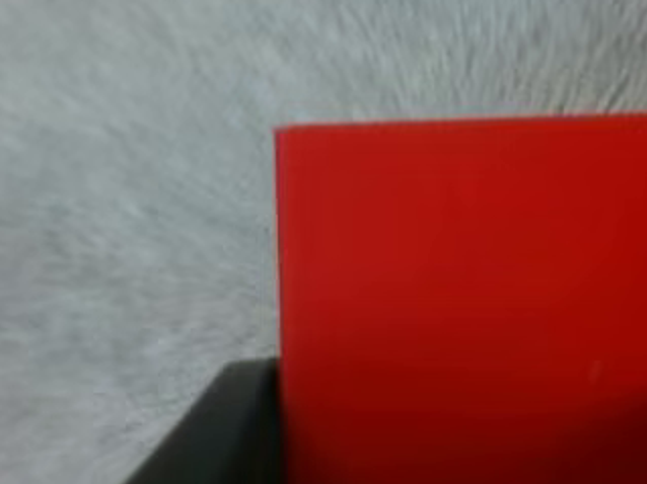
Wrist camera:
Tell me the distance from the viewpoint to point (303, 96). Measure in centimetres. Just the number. 26.4
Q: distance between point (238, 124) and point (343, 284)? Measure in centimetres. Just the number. 15.0
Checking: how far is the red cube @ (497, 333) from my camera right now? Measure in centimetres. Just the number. 11.8
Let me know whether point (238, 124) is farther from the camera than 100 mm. yes
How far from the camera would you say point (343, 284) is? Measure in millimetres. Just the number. 120
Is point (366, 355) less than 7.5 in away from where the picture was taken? yes
